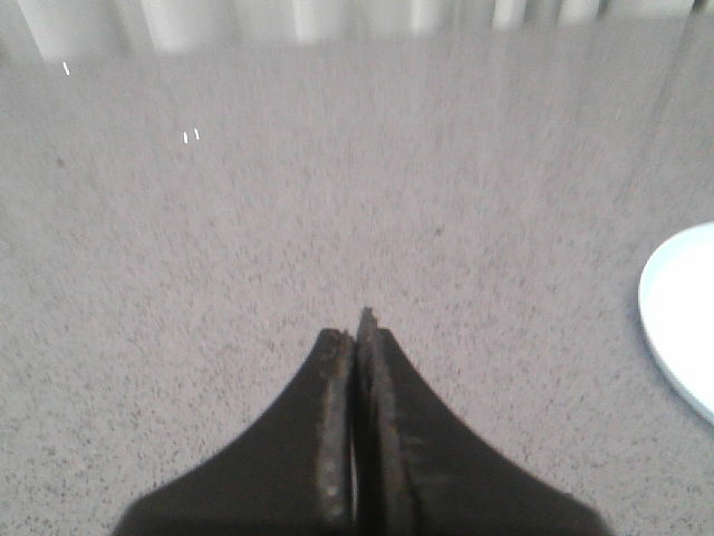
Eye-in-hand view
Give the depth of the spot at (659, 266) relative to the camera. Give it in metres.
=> 0.367 metres
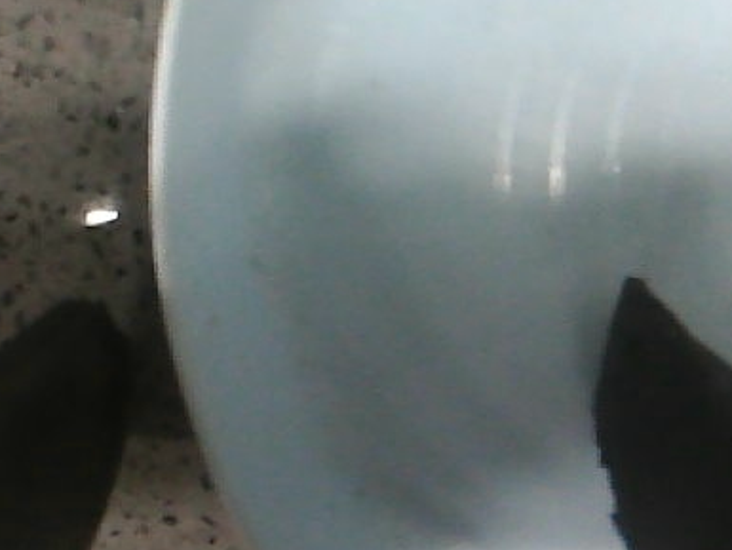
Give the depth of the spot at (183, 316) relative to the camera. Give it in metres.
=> 0.125 metres
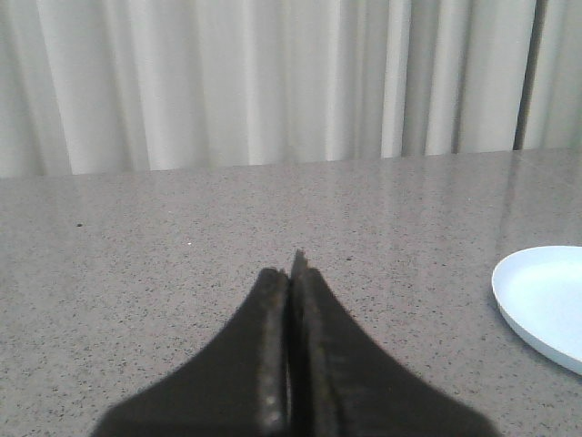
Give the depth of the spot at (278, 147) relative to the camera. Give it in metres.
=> 0.808 metres
